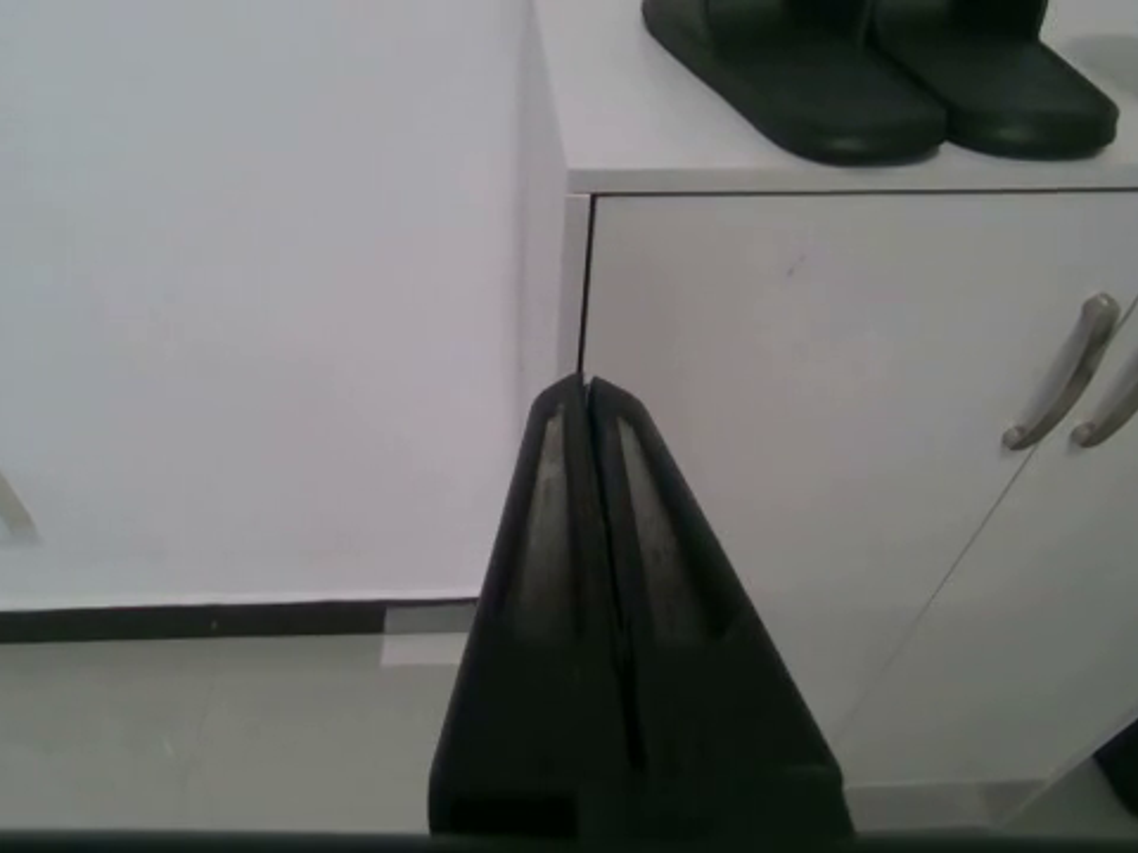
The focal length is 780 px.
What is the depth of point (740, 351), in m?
0.311
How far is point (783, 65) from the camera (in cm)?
28.9
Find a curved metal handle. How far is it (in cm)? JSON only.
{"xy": [1103, 309], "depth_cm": 30.6}
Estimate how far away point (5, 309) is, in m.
0.583
